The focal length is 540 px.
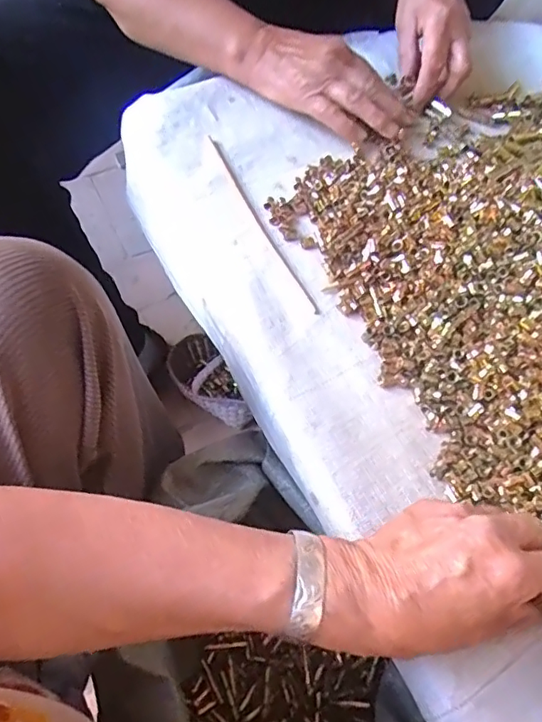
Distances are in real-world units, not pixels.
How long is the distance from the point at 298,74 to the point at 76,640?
1.628 feet

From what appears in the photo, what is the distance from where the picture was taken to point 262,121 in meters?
0.545

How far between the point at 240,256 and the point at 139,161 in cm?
16.6

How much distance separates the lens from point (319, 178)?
50.5cm

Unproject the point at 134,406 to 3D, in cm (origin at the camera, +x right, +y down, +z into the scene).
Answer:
(-9.8, 3.3, 38.7)

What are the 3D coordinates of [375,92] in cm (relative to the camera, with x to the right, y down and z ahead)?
(10.0, -26.0, 51.9)

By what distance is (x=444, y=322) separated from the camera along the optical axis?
41.2cm

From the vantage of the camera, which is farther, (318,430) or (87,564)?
(318,430)

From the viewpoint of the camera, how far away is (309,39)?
21.54 inches

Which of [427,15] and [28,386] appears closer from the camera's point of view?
[28,386]

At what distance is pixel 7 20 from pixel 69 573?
0.580 meters

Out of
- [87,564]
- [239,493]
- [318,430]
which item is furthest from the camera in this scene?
[239,493]

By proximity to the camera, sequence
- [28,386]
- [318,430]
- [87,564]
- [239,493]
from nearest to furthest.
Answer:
[87,564] → [28,386] → [318,430] → [239,493]

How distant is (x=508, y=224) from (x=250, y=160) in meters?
0.245

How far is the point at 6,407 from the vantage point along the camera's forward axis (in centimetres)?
30.5

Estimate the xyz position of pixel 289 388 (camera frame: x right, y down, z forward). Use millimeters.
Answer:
(14, 20, 394)

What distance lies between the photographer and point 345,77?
1.671 ft

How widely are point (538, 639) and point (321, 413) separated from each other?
0.629 ft

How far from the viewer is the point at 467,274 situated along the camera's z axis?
1.380ft

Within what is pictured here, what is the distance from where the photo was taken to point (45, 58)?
61.2 cm

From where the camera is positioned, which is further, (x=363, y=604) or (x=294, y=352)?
(x=294, y=352)

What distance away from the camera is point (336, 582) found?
271 mm

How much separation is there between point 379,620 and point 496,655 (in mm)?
108
